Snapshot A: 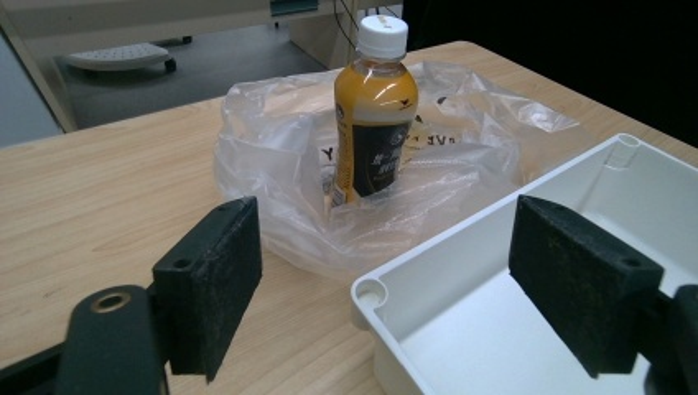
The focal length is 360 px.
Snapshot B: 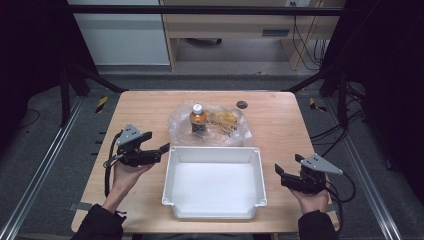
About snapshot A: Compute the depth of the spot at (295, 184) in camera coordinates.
Around 0.237m

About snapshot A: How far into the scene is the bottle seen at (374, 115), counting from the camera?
Around 0.228m

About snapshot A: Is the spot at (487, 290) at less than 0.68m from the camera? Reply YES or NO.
YES

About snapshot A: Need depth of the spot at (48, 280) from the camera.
Around 0.257m

